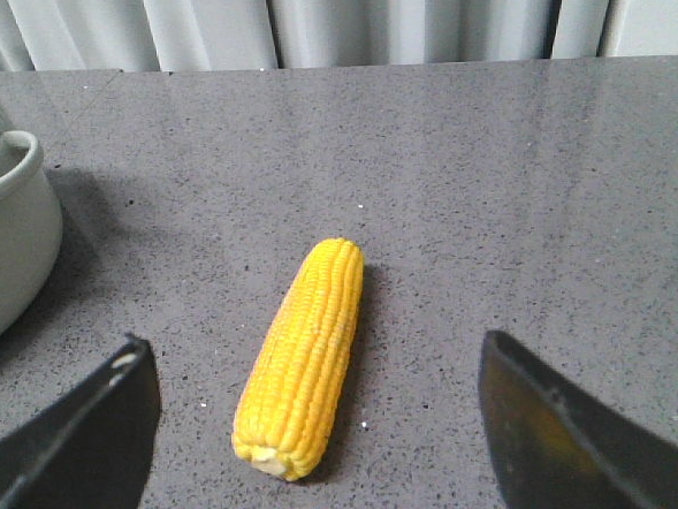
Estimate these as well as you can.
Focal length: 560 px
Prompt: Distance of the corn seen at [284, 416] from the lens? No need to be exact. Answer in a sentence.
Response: The corn sits about 28 centimeters away.

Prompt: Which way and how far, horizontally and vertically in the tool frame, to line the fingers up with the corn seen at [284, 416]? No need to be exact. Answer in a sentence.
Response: Move the gripper 1 centimeter to the left and 12 centimeters down.

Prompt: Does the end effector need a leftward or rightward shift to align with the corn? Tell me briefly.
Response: Left for the corn.

